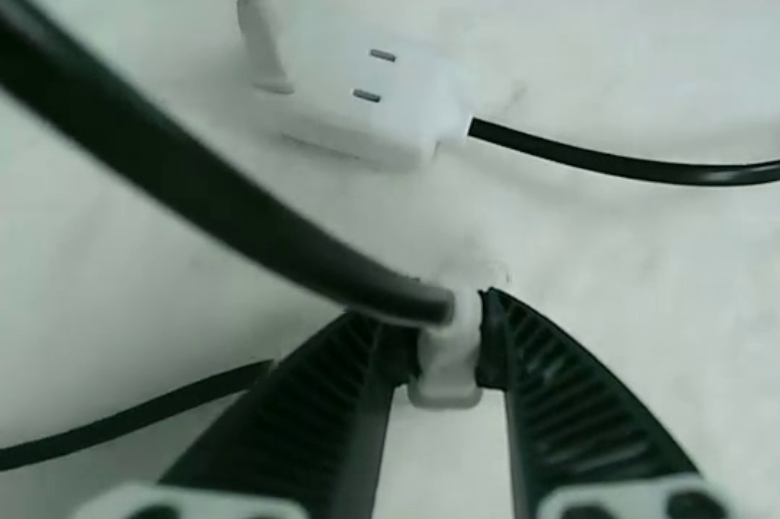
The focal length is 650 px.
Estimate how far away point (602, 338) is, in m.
0.163
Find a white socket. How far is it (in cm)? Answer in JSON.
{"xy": [371, 96], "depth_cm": 15.6}
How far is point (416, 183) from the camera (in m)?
0.169
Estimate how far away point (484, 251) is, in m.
0.166
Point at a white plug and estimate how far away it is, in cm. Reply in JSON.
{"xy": [442, 371], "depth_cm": 12.4}
